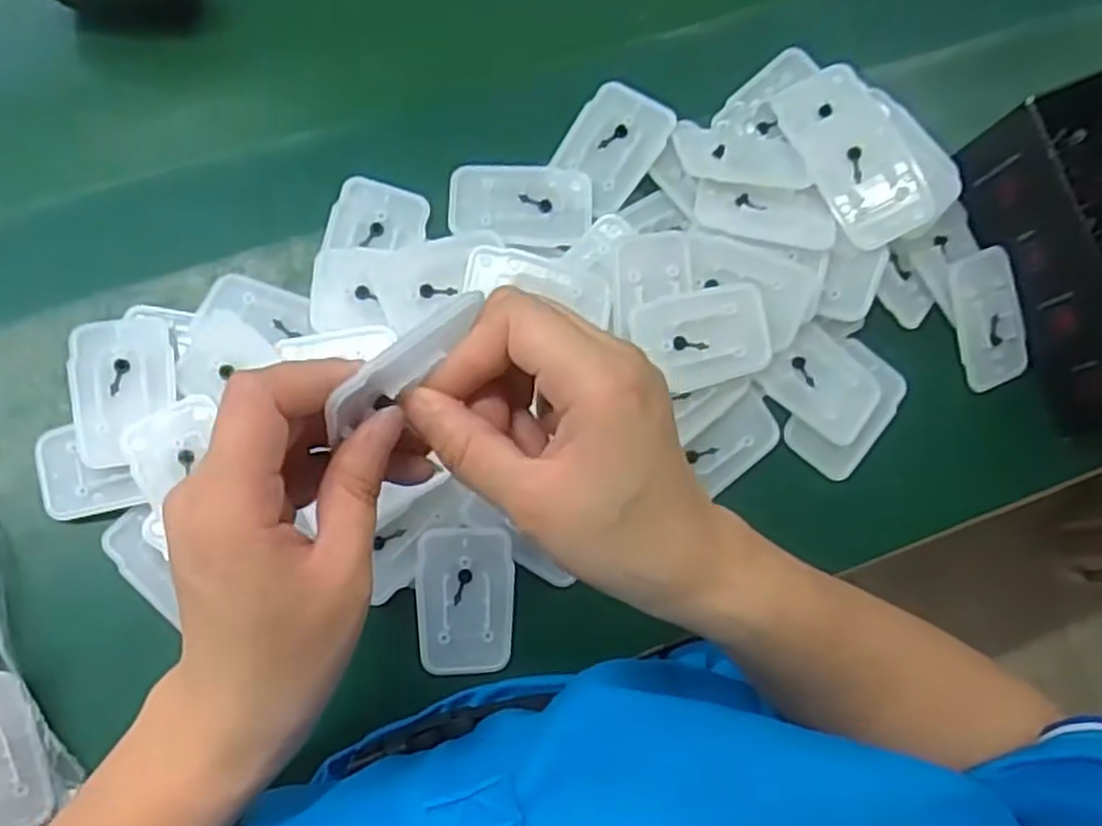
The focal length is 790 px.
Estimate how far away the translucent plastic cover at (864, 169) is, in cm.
40.1
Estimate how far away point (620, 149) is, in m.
0.398
